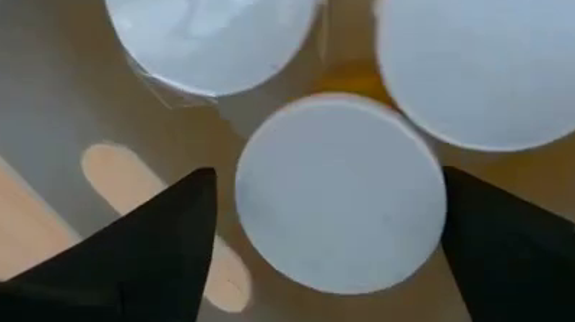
Which direction, left or right as seen by the camera, moves the larger white cap @ (x=341, y=194) horizontally farther from the round white cap @ (x=512, y=3)? Format: JSON
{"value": "left"}
If a wiper moved leftward across the whole photo, which would it pass later, the round white cap @ (x=512, y=3) or the larger white cap @ (x=341, y=194)? Format: JSON
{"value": "the larger white cap"}
